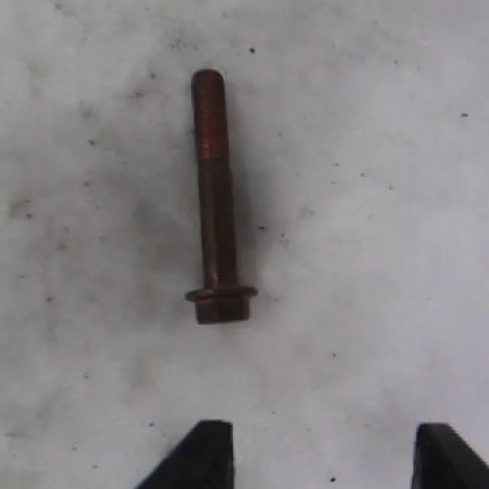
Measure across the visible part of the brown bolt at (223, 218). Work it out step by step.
True size ≈ 6.6 cm
Edges: (221, 323), (226, 106)
Apparent size = √((226 - 221)² + (323 - 106)²) = 217 px
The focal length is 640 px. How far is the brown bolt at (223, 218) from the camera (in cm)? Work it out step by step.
Distance from the camera = focal length · true size / apparent size = 640 · 6.6 / 217 = 19.5 cm
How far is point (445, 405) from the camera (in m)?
0.200
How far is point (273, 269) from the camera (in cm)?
19.3
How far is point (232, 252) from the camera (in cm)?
18.2
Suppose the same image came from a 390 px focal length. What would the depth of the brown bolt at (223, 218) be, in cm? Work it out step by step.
Distance from the camera = focal length · true size / apparent size = 390 · 6.6 / 217 = 11.9 cm
